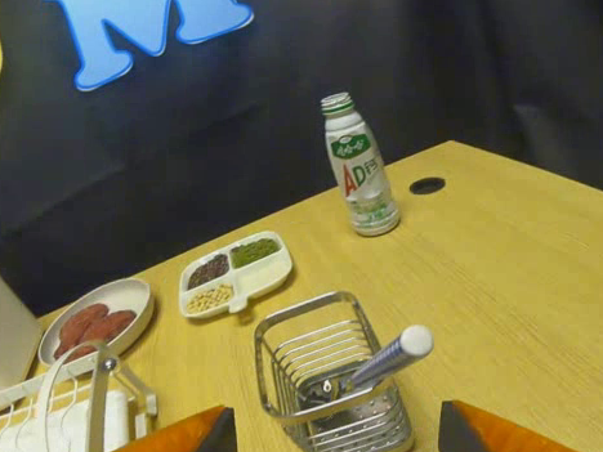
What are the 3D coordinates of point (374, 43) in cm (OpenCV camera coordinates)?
(12.9, -40.1, 72.6)

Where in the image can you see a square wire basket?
(331, 399)

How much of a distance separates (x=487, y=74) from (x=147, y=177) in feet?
2.30

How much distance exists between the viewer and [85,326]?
51.4cm

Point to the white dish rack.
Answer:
(9, 444)

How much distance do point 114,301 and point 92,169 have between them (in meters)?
0.29

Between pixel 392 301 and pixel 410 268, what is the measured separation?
0.06 meters

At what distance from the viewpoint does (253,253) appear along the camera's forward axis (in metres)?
0.55

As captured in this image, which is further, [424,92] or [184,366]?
[424,92]

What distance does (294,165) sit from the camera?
2.553 ft

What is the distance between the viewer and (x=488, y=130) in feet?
2.71

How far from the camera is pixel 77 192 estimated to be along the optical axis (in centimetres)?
68.8

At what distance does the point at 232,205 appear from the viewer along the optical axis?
2.535 feet

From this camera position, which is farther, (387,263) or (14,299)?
(14,299)

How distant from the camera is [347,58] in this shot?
733 millimetres

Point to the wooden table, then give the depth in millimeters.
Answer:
(602, 322), 247 millimeters

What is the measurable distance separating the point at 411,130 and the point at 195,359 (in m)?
0.64

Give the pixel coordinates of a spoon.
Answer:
(376,367)

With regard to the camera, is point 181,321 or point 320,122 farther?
point 320,122

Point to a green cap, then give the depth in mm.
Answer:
(336, 103), 441 mm

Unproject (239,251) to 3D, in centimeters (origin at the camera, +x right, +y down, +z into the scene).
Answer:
(-8.5, 3.9, 56.9)

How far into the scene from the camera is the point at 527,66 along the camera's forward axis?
671 mm
